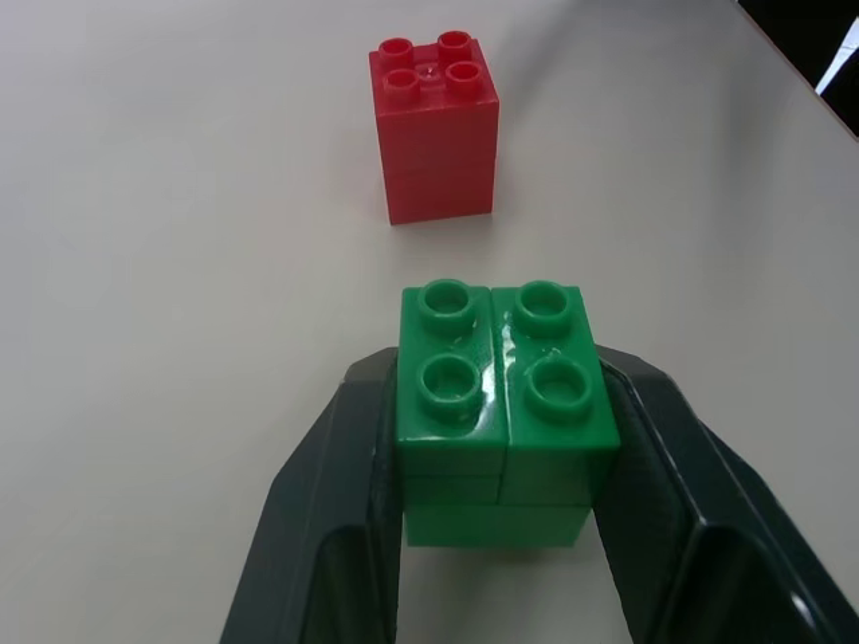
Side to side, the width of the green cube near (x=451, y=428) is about 0.6 inches.
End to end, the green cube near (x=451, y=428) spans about 1.2 inches.
